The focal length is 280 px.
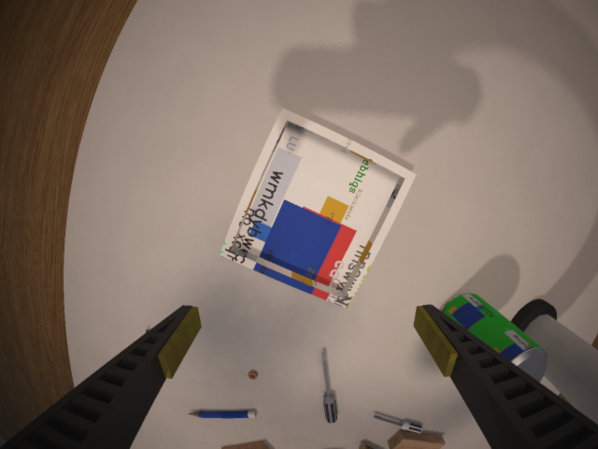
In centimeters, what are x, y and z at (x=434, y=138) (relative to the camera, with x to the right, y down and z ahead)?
(12.6, -8.1, 23.6)

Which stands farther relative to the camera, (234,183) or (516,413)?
(234,183)

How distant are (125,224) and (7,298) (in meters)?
1.77

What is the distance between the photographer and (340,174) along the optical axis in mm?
242

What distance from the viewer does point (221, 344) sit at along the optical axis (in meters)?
0.28

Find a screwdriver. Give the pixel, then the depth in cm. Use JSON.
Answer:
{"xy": [328, 397], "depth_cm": 28.3}

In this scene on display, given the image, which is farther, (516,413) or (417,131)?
(417,131)

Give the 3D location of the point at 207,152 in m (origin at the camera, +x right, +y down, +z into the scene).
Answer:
(-0.083, -0.065, 0.243)

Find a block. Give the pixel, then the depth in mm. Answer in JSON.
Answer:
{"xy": [415, 441], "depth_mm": 292}

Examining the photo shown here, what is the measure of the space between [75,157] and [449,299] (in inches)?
48.71

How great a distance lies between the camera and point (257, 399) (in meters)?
0.30

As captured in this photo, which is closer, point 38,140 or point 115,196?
point 115,196

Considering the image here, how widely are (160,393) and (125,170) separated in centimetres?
28.3

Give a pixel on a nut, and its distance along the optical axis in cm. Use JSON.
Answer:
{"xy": [252, 376], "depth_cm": 28.9}

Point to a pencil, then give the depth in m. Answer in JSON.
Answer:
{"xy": [225, 414], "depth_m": 0.297}

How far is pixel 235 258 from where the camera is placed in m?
0.24

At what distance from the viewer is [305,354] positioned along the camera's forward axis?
283 mm

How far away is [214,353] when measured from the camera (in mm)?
285

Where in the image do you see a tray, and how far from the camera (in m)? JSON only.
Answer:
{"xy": [316, 210], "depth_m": 0.249}

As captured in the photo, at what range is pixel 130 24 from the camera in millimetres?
215

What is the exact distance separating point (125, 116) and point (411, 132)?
0.28m

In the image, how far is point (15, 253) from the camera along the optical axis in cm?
94.3

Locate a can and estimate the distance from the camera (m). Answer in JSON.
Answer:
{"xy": [497, 333], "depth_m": 0.185}
